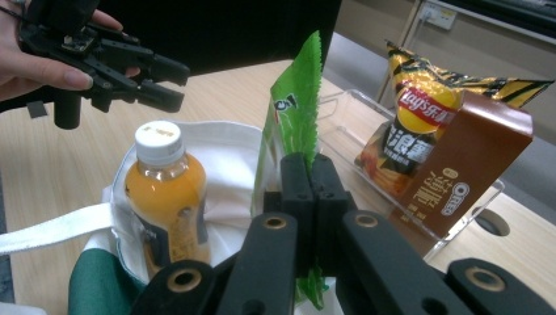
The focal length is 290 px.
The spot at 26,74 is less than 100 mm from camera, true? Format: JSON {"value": false}
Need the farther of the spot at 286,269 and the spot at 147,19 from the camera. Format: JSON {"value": "spot at 147,19"}
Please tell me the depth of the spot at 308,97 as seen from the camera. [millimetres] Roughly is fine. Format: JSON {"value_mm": 117}
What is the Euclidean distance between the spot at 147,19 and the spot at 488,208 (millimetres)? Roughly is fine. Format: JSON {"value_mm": 1215}
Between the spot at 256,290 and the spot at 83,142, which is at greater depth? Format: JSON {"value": "spot at 83,142"}
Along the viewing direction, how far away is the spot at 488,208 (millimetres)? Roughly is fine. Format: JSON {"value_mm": 423}
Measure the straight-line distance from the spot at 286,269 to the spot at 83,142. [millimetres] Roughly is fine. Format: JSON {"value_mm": 454}
